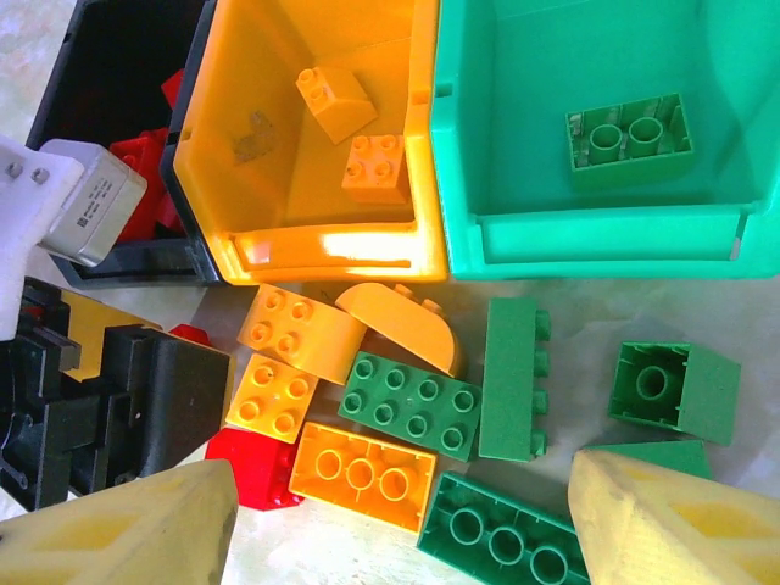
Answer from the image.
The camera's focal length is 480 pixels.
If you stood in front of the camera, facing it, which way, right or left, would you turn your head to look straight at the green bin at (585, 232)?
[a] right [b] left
[b] left
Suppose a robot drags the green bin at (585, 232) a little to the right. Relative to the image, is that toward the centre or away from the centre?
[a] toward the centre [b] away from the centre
[b] away from the centre
